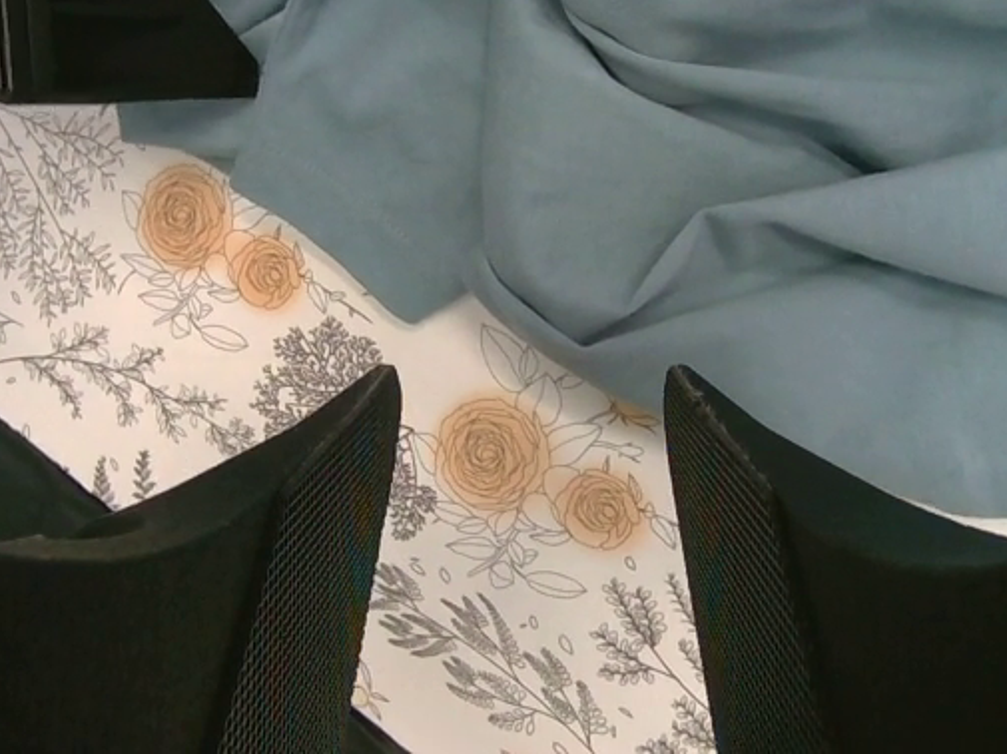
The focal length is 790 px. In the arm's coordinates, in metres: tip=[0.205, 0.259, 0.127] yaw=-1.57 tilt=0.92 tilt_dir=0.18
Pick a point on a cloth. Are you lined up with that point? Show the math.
Cloth: pixel (778, 94)
Spot straight below the gripper: (593, 358)
Gap right in the picture: about 0.051 m
Gap up in the picture: about 0.071 m
Picture right, in the arm's axes = (cos(yaw), sin(yaw)) = (cos(-1.57), sin(-1.57)) = (0.001, -1.000)
Picture up, in the arm's axes = (-sin(yaw), cos(yaw)) = (1.000, 0.001)
Move = gap right * picture right + gap up * picture up = 0.051 * (0.001, -1.000) + 0.071 * (1.000, 0.001) = (0.071, -0.051) m
New position = tip + move = (0.205, 0.259) + (0.071, -0.051) = (0.276, 0.208) m
Distance to move = sqrt(0.071^2 + (-0.051)^2) = 0.087 m
Lined up (within 0.02 m)? 0.087 >= 0.02, so no
